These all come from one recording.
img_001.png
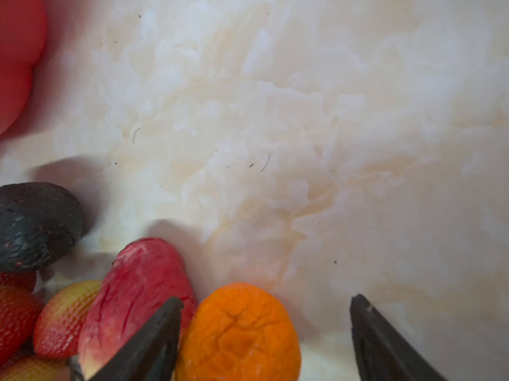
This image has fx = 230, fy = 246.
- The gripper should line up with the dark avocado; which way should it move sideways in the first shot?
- left
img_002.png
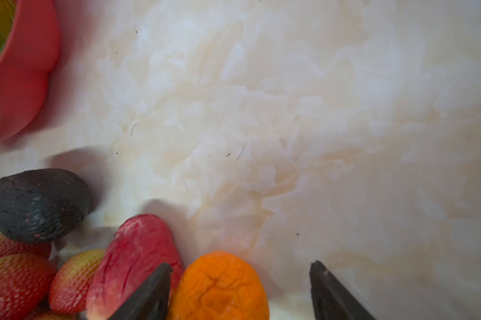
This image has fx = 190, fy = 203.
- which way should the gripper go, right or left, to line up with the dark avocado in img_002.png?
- left
